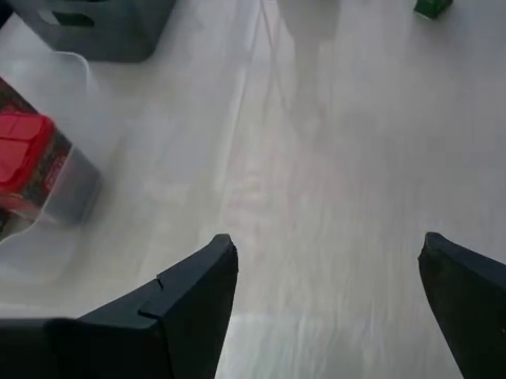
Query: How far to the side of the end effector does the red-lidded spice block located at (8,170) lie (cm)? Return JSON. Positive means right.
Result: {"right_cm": -21.4}
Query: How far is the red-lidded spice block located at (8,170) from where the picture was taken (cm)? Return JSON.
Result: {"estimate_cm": 23.9}
